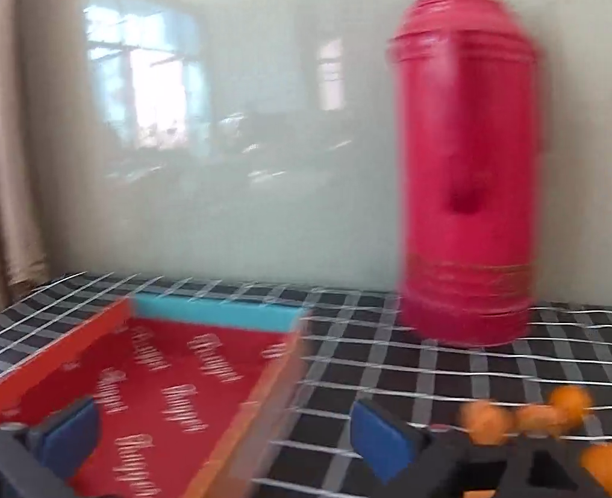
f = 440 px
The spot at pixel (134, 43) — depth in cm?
57.4 centimetres.
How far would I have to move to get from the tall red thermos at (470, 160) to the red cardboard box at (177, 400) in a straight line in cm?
30.4 centimetres.
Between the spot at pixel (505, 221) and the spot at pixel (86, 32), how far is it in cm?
64.0 centimetres.
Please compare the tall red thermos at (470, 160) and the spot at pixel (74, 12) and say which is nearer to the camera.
The tall red thermos at (470, 160).
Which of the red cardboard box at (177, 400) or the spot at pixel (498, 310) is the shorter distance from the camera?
The red cardboard box at (177, 400).
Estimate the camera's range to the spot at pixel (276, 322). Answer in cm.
35.5 centimetres.
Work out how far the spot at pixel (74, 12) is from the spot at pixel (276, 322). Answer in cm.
60.6 centimetres.
